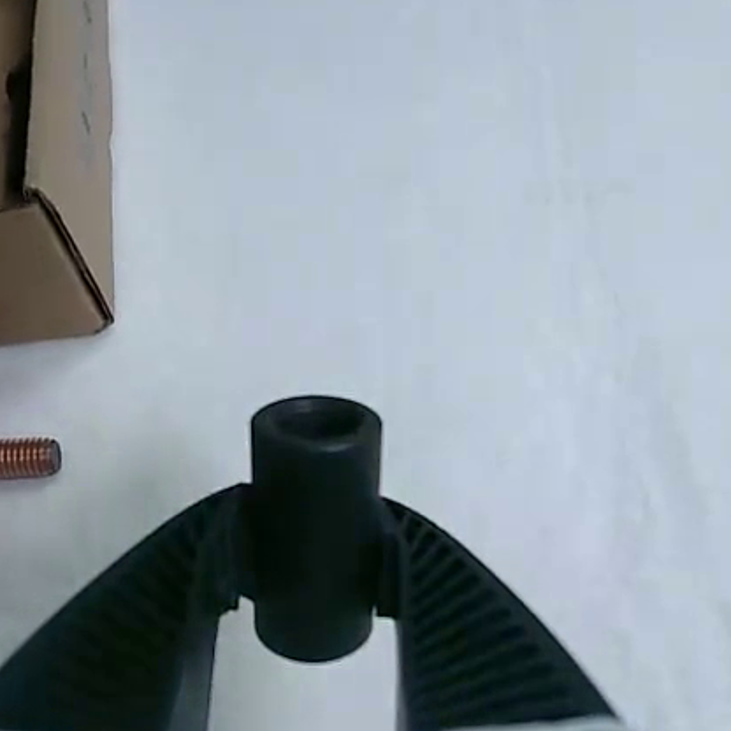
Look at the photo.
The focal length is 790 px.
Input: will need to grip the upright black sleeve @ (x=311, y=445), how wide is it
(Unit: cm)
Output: ~2.2 centimetres
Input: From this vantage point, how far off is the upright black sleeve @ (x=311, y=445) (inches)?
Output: ~4.3 inches
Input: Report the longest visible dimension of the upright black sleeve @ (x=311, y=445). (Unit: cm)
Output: ~4.1 centimetres
